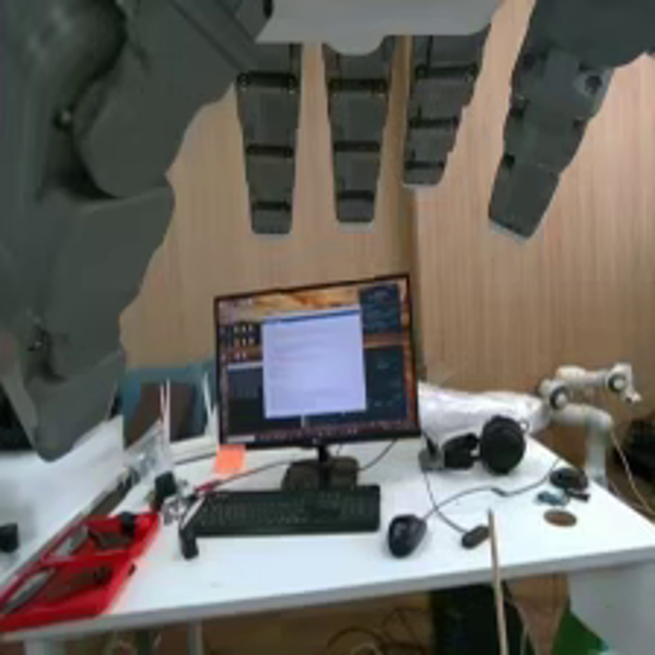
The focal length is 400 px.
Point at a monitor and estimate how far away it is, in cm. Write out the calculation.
Pixel: (314, 366)
Edges: (216, 382), (414, 361)
Apparent size = sqrt((414 - 216)^2 + (382 - 361)^2) = 199 px
Real size: about 52.5 cm
Depth = focal length * real size / apparent size = 400 * 52.5 / 199 = 105.5 cm
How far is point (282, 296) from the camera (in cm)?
108.0
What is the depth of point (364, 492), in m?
0.936
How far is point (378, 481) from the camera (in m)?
1.016
